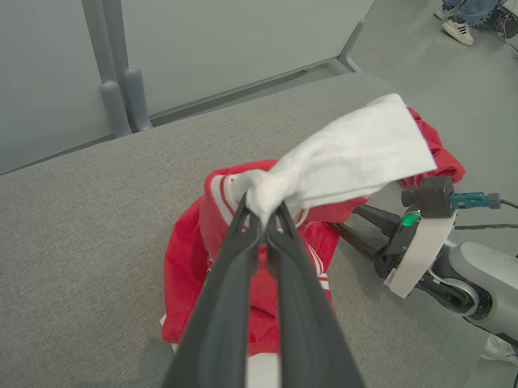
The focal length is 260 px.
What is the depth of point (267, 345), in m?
0.23
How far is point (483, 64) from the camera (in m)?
1.79
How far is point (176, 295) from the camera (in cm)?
22.5
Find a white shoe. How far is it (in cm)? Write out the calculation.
Position in the image: (456, 28)
Opposite edges: (447, 20), (473, 39)
Apparent size = √((473 - 447)² + (39 - 20)²) = 32 px
Real size ≈ 23.3 cm
Distance from the camera = focal length × real size / apparent size = 260 × 23.3 / 32 = 189.3 cm
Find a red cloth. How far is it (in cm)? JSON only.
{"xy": [449, 166], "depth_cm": 39.8}
